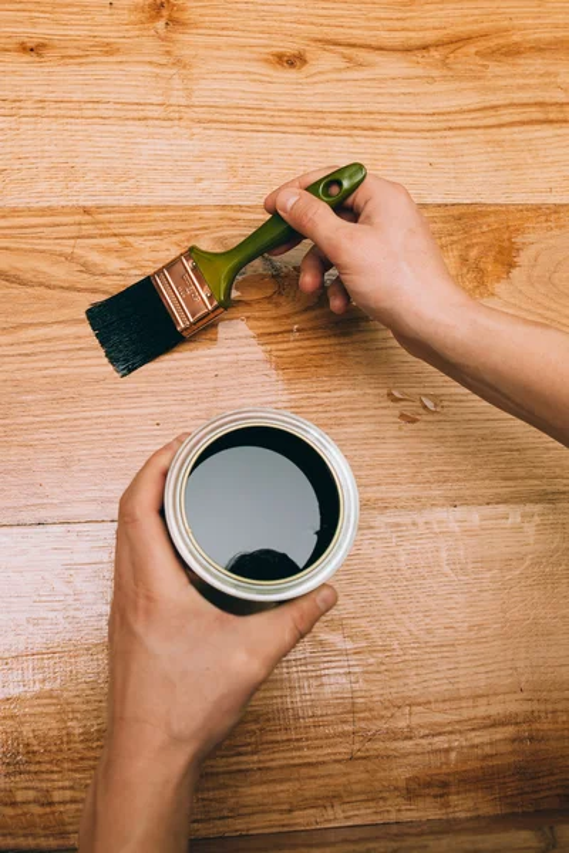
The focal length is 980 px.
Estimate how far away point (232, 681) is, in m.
0.55
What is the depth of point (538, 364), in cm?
61.3
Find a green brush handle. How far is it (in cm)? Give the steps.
Pixel: (270, 233)
Edge pixels: (206, 280), (364, 167)
Size in pixels = √((364 - 206)² + (280 - 167)²) = 194 px
Actual size ≈ 12.9 cm
Depth = focal length · actual size / size in pixels = 980 · 12.9 / 194 = 65.2 cm
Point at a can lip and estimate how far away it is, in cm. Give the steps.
Pixel: (251, 585)
Edge pixels: (194, 432), (329, 577)
Size in pixels = √((329 - 194)² + (577 - 432)²) = 198 px
Actual size ≈ 10.4 cm
Depth = focal length · actual size / size in pixels = 980 · 10.4 / 198 = 51.5 cm
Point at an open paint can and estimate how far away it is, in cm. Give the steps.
Pixel: (261, 505)
Edge pixels: (187, 440), (336, 569)
Size in pixels = √((336 - 187)² + (569 - 440)²) = 197 px
Actual size ≈ 10.8 cm
Depth = focal length · actual size / size in pixels = 980 · 10.8 / 197 = 53.7 cm
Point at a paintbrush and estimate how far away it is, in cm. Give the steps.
Pixel: (192, 286)
Edge pixels: (104, 349), (363, 169)
Size in pixels = √((363 - 104)² + (349 - 169)²) = 315 px
Actual size ≈ 21.2 cm
Depth = focal length · actual size / size in pixels = 980 · 21.2 / 315 = 66.0 cm
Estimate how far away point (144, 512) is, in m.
0.54
